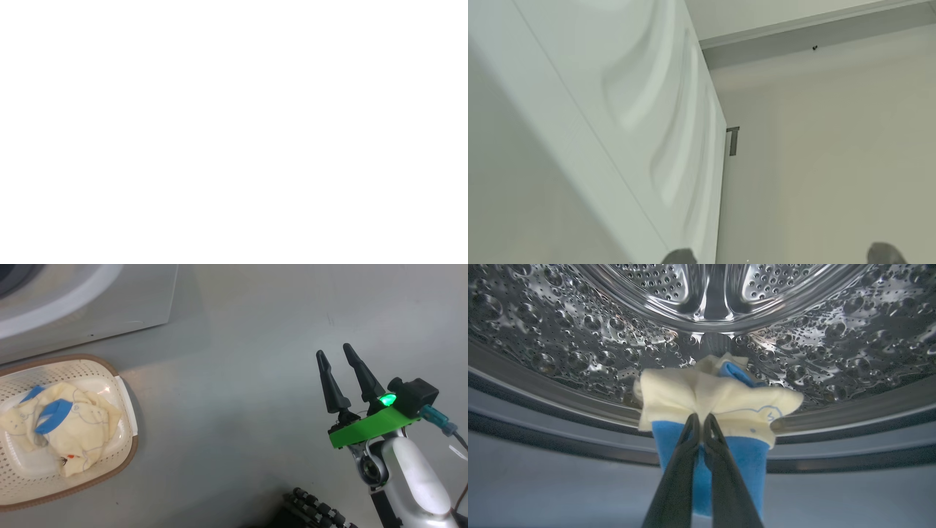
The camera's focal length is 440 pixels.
I'd like the distance from the camera to the surface at x=594, y=165. -> The depth is 13 inches.
I'd like the distance from the camera to the surface at x=826, y=252. -> The depth is 21 inches.
I'd like the distance from the camera to the surface at x=688, y=177. -> The depth is 21 inches.
I'd like the distance from the camera to the surface at x=716, y=199. -> The depth is 25 inches.
I'd like the distance from the camera to the surface at x=475, y=35. -> The depth is 10 inches.
